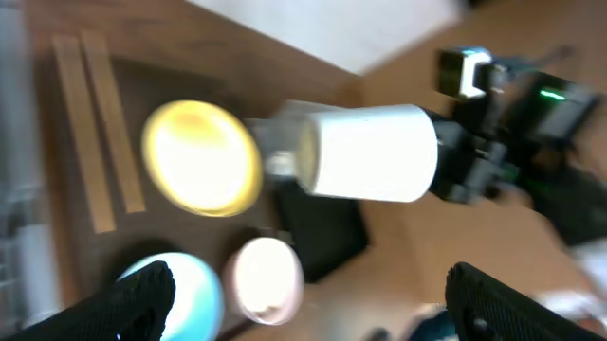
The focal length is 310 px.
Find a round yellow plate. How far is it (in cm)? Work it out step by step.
Pixel: (201, 152)
Opposite edges: (202, 102), (202, 214)
Span in pixels = 214 - 102 = 112 px
True span ~ 17.9 cm
Depth = focal length * true span / span in pixels = 310 * 17.9 / 112 = 49.5 cm
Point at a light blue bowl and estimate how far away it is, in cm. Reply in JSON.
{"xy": [194, 317], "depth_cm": 37.9}
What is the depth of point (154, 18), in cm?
50.2
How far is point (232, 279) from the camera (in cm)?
44.1
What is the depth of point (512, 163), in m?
0.309
